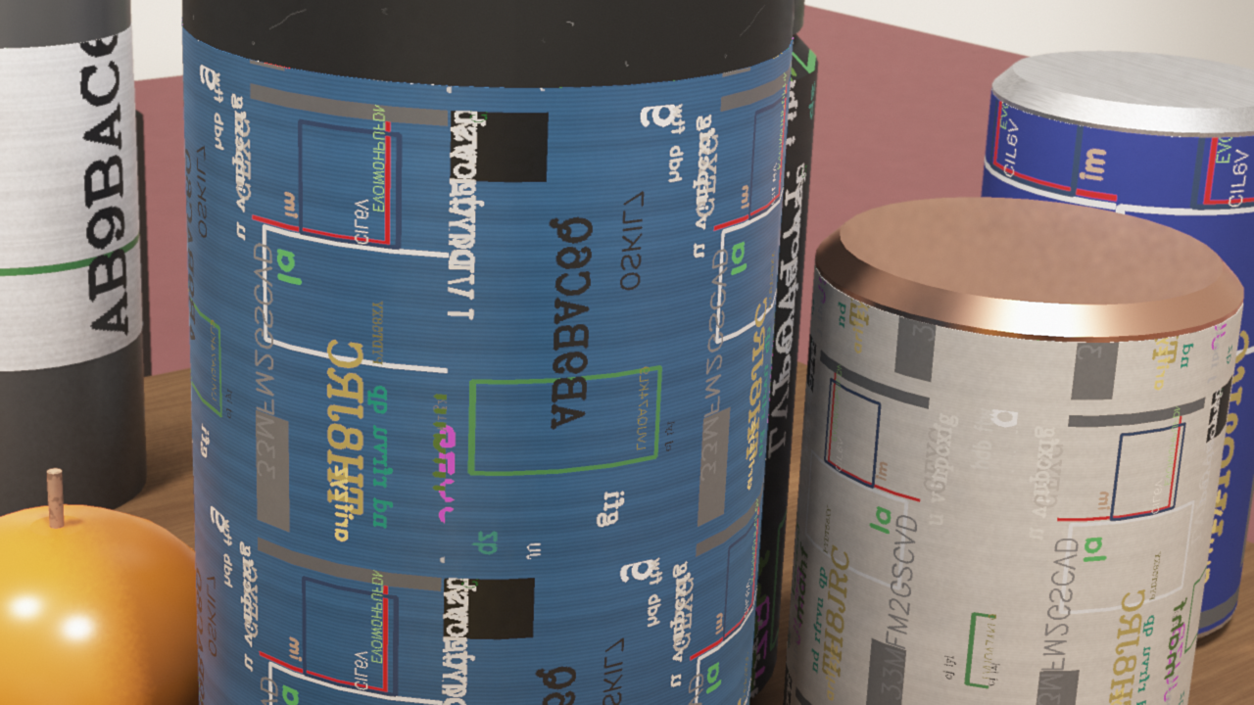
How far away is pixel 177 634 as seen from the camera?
371 millimetres

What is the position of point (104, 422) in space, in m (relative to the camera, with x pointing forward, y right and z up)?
(0.521, -0.125, -0.017)

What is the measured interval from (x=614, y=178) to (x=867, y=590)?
11.8 cm

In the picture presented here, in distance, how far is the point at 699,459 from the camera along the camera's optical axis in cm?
30.9

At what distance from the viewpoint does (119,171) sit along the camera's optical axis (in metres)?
0.509

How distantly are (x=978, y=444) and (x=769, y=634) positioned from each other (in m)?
0.100

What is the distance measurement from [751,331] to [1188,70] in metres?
0.202

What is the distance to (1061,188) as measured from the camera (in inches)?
17.64

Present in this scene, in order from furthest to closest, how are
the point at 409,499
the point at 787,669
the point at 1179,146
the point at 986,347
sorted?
the point at 1179,146 > the point at 787,669 > the point at 986,347 > the point at 409,499

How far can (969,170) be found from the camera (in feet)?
15.765

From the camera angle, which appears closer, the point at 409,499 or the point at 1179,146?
the point at 409,499

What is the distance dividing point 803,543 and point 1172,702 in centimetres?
7.0

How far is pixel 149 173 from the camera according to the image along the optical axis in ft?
14.760

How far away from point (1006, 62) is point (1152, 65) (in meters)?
5.628

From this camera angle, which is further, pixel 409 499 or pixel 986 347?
pixel 986 347

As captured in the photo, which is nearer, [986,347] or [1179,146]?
[986,347]

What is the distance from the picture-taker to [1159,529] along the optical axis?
14.40 inches

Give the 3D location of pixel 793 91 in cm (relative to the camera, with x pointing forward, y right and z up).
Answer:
(40.0, 3.0, 4.8)

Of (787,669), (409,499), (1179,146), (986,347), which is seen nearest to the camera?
(409,499)

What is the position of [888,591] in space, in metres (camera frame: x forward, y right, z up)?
(0.372, 0.044, -0.041)

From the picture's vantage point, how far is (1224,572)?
1.569ft

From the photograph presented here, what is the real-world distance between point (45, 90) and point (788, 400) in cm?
18.4

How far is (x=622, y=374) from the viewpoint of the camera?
0.295 m
